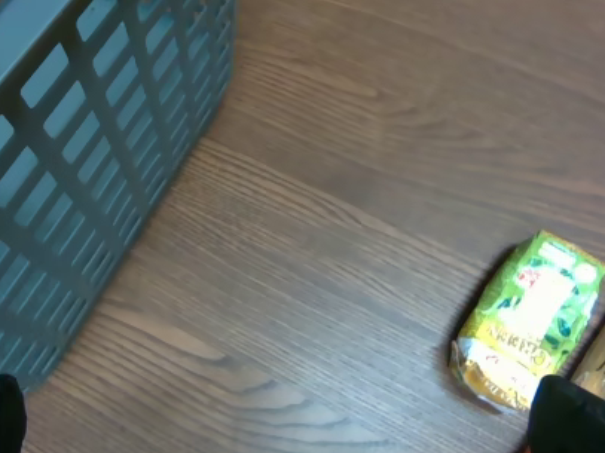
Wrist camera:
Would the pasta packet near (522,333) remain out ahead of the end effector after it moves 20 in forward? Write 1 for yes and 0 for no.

0

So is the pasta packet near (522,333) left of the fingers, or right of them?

Right

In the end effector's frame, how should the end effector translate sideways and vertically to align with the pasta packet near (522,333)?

7.2 in right; 5.7 in down

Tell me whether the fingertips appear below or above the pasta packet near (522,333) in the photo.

Below

